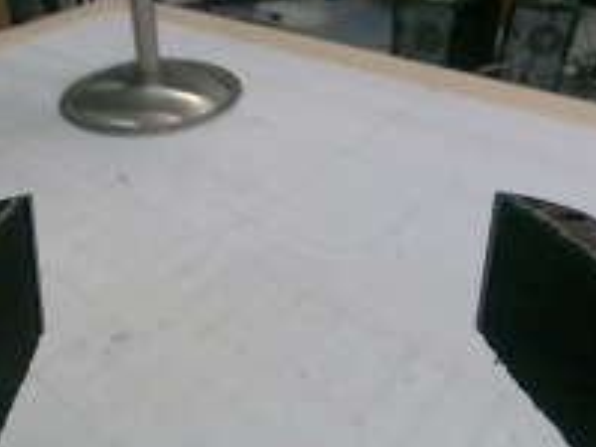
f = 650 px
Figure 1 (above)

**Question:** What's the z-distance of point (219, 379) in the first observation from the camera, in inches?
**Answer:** 10.7

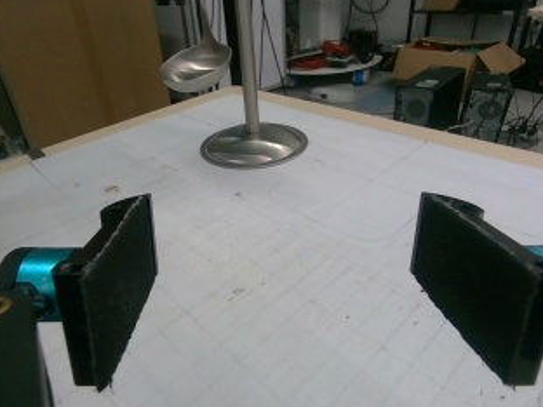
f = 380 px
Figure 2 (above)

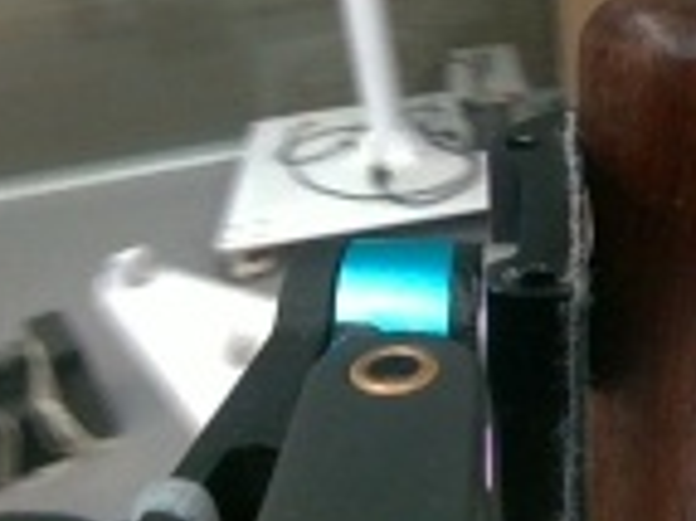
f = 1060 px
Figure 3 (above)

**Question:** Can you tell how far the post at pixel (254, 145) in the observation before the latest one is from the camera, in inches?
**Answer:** 19.7

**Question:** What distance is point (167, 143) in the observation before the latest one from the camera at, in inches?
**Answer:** 21.6

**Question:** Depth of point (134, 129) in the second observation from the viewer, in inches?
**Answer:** 23.9

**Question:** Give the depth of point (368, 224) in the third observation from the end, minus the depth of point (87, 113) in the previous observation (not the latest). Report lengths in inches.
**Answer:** -57.2

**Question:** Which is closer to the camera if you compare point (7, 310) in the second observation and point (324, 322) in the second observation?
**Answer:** point (7, 310) in the second observation

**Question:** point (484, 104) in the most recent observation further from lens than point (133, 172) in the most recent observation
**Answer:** no

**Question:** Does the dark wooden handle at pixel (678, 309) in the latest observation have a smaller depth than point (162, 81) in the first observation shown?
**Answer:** yes

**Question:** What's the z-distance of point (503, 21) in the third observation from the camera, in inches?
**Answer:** 99.4

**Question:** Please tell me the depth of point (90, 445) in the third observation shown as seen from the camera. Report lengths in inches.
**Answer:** 68.4

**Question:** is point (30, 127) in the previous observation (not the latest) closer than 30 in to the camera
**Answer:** no

